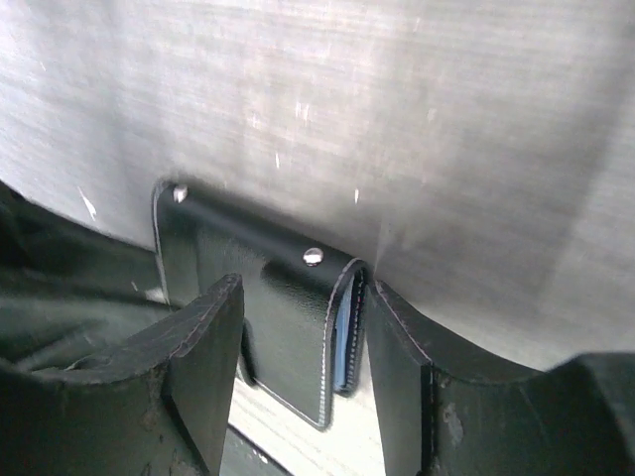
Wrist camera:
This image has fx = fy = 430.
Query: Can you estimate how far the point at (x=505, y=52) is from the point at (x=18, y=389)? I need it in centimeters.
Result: 11.4 cm
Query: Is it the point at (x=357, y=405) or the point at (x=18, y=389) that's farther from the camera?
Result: the point at (x=357, y=405)
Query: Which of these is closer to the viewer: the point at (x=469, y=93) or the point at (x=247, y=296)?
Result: the point at (x=469, y=93)
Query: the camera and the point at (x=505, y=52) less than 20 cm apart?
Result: yes
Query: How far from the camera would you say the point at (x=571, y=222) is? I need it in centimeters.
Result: 10.8 cm
